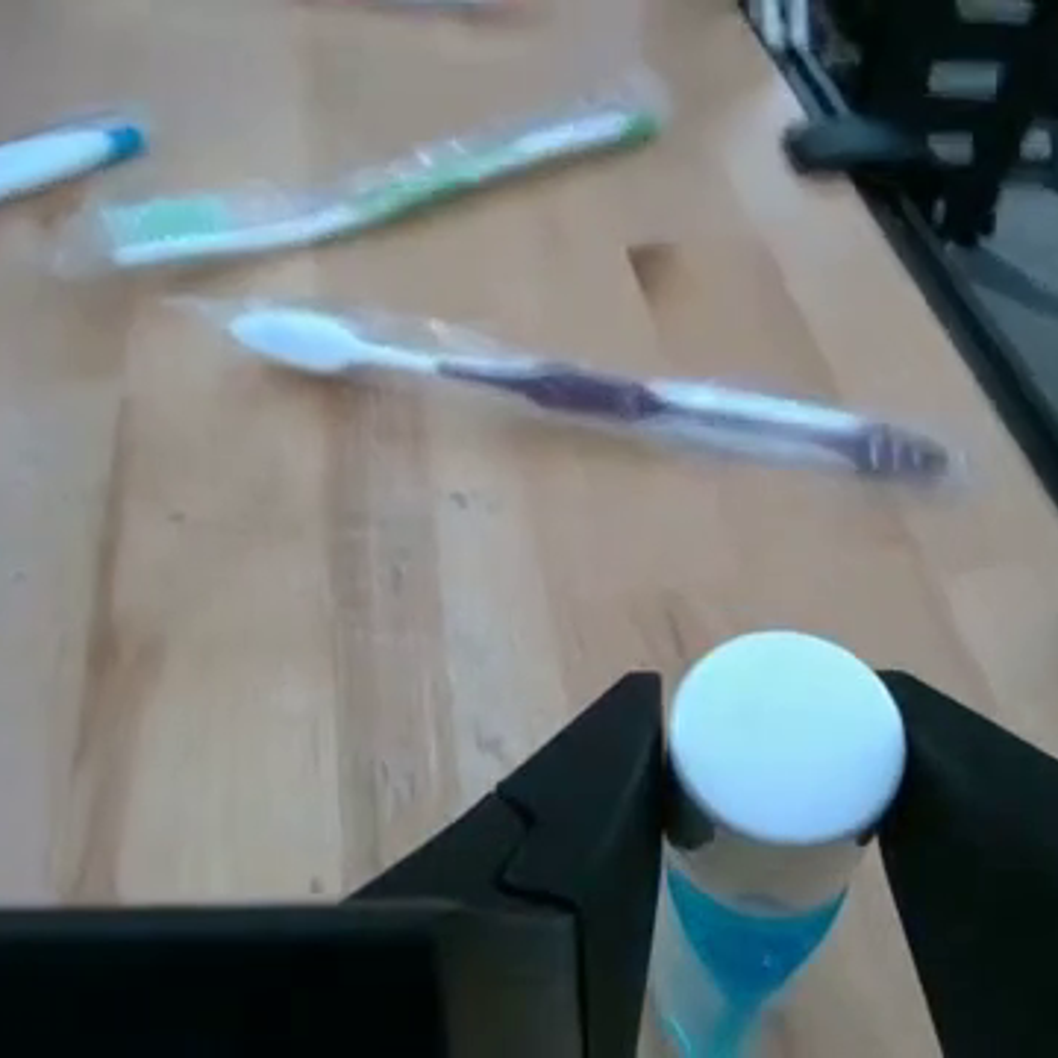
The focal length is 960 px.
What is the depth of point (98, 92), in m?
0.314
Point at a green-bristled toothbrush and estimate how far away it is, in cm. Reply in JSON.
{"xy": [180, 230], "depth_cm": 25.9}
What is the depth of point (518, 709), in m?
0.195
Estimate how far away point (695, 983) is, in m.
0.122
